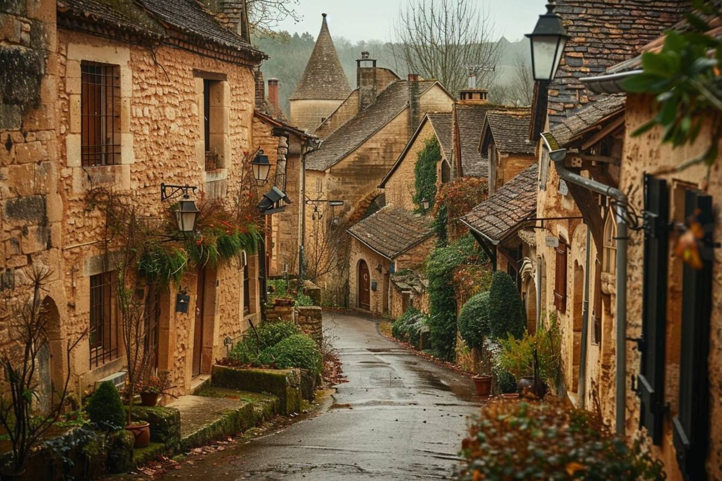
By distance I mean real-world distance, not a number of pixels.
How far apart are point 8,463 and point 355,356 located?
14816 mm

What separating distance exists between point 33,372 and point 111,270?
2903mm

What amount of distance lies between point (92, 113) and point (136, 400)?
358 cm

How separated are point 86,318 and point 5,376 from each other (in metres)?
2.12

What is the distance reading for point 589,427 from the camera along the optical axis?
533cm

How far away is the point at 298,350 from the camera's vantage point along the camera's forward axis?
1619 centimetres

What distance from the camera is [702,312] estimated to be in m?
5.21

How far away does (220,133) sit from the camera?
1548 centimetres

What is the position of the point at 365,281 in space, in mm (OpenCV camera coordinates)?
(182, 1663, 37688)

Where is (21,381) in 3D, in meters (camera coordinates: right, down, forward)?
(-3.01, 1.25, 8.28)

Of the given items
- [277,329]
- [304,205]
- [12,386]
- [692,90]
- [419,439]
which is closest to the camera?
[692,90]

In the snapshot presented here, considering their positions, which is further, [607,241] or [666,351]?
[607,241]

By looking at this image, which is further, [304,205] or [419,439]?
[304,205]

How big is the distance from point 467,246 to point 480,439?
65.9 feet

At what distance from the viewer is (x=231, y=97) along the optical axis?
15836mm

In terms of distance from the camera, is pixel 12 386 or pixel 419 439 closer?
pixel 12 386

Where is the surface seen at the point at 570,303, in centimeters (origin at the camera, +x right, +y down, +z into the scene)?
(270, 81, 1206)

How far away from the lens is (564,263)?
12.7 meters

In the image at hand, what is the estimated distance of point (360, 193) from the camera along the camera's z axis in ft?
136

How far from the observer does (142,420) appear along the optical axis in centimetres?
1051

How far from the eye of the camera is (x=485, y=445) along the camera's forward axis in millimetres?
4645

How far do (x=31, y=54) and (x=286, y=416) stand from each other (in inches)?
280

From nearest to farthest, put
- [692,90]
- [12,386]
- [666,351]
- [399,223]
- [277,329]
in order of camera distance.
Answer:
[692,90], [666,351], [12,386], [277,329], [399,223]
